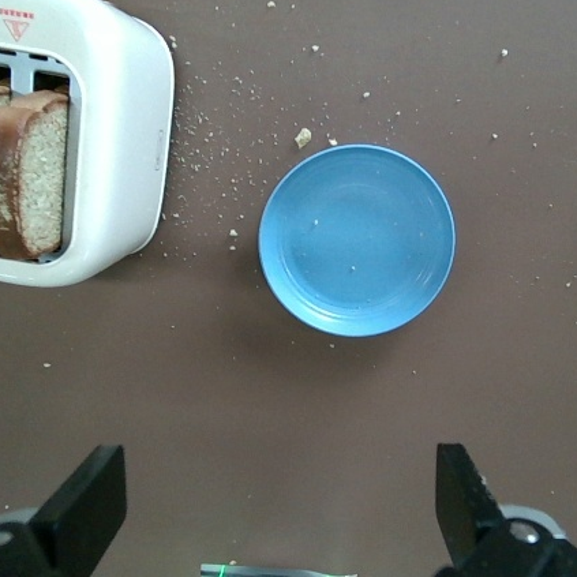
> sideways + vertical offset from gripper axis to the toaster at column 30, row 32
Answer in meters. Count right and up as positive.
(-0.183, 0.196)
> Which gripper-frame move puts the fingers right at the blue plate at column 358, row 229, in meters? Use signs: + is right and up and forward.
(0.054, 0.055, 0.389)
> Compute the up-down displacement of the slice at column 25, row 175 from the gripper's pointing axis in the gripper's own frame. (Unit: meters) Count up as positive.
0.097
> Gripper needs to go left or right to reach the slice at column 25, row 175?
left
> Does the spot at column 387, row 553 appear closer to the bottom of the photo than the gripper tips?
Yes.
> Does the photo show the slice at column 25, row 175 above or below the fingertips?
Above.
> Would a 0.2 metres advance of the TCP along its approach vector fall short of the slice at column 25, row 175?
No.
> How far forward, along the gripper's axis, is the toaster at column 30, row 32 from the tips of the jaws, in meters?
0.209
